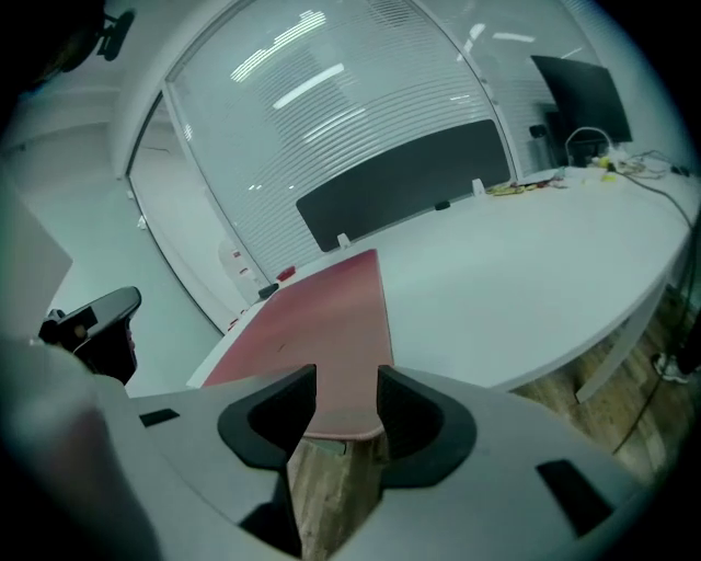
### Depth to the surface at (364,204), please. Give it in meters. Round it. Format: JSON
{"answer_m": 0.56}

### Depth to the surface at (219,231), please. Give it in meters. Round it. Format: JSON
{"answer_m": 1.80}

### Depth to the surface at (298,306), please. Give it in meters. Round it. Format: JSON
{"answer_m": 0.38}

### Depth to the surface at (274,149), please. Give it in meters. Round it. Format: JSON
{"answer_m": 0.53}

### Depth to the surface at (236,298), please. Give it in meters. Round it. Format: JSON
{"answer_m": 1.75}

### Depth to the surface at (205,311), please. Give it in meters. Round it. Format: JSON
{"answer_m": 1.19}

